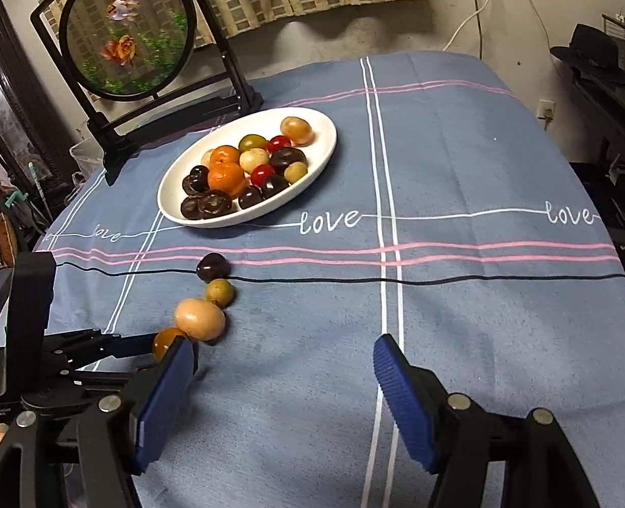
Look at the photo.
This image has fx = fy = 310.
Q: Assess if the black stand @ (126, 32) is at a larger distance from the camera than the point at (460, 22). (Y/N)
A: N
Q: What's the z-distance of the point at (347, 25) from the camera? Answer in inches. Tell me briefly.
A: Looks like 35.0 inches.
Q: Which has the larger distance to the camera, the plate @ (324, 150) or the point at (50, 134)? Tell me briefly.
A: The point at (50, 134), by depth.
Q: Looking from the camera, how much further away is the point at (324, 67) than the point at (368, 318)? Answer in inches. Answer in a sentence.
A: The point at (324, 67) is 13.6 inches farther back.
Q: Say the depth of the point at (222, 408). Answer in inches. Tell me briefly.
A: About 8.6 inches from the camera.
Q: What distance is the point at (234, 252) from the camera at? Answer in inches. Tell me briefly.
A: Approximately 13.0 inches.
Q: Find the distance between the point at (368, 318) and the black stand @ (126, 32). Answer in inches. Answer in a sentence.
A: It's about 24.0 inches.
